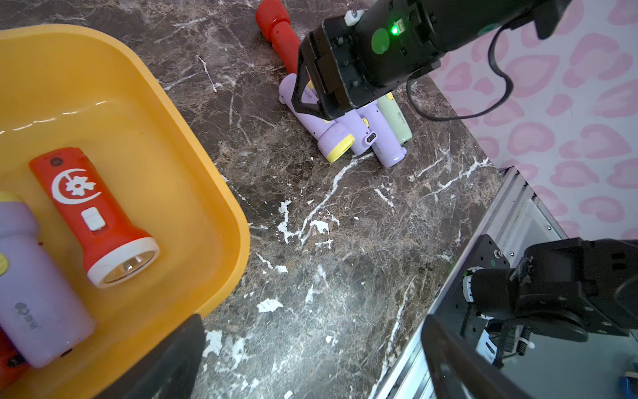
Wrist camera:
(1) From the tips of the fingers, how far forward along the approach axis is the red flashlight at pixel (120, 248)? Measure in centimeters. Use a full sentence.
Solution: Depth-wise, along the approach, the red flashlight at pixel (120, 248) lies in front of the fingers by 7.5 cm.
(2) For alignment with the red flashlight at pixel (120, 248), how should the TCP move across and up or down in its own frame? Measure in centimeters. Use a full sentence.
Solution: To line the gripper up with the red flashlight at pixel (120, 248) in its own frame, it should move 14.8 cm to the left and 2.2 cm down.
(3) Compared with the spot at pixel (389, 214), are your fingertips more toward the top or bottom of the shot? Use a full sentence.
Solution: The fingertips are nearer the bottom of the shot than the spot at pixel (389, 214).
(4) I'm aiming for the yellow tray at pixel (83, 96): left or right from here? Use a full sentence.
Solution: The side of the gripper that the yellow tray at pixel (83, 96) is on is the left.
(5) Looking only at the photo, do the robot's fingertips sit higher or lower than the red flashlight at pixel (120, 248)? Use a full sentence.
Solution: The robot's fingertips are lower in the photo.
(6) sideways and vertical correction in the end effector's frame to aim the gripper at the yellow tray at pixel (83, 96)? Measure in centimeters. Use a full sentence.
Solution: Aligning the claw with the yellow tray at pixel (83, 96) in the gripper's own frame takes 22.4 cm to the left and 7.3 cm up.
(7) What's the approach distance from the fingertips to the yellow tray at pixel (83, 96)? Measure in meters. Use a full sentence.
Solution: In the gripper's forward direction, the gap from the tips to the yellow tray at pixel (83, 96) measures 0.175 m.
